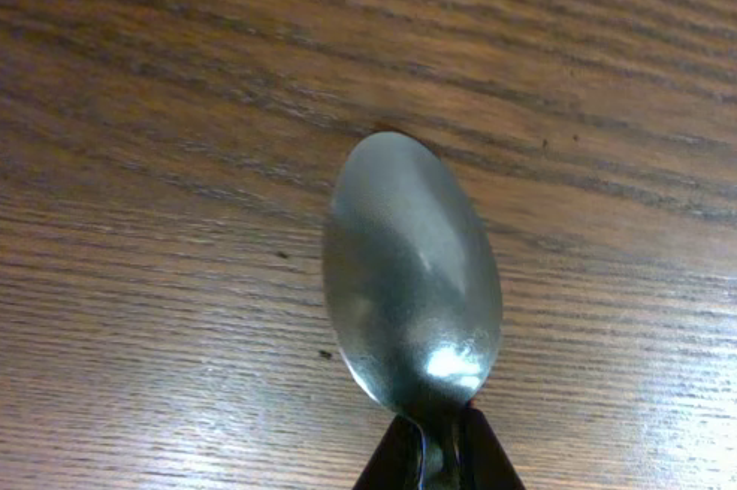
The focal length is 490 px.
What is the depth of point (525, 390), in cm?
9.4
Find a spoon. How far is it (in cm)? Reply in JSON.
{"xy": [413, 284], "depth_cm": 8.1}
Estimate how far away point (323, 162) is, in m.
0.079
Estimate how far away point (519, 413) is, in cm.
9.5
